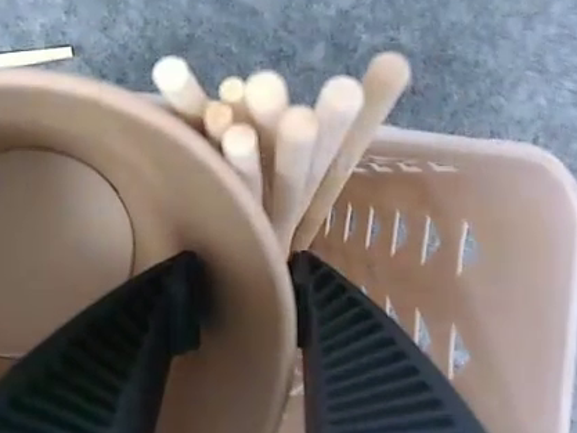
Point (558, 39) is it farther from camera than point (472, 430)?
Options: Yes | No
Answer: Yes
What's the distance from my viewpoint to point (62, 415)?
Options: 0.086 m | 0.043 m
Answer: 0.086 m
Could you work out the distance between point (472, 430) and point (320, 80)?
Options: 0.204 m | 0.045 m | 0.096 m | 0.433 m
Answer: 0.204 m
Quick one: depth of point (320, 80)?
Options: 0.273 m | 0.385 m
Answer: 0.273 m
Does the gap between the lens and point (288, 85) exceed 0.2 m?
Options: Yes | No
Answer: Yes
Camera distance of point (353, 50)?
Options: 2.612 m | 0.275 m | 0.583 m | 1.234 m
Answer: 0.275 m
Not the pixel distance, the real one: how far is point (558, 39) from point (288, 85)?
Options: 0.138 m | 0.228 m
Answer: 0.138 m
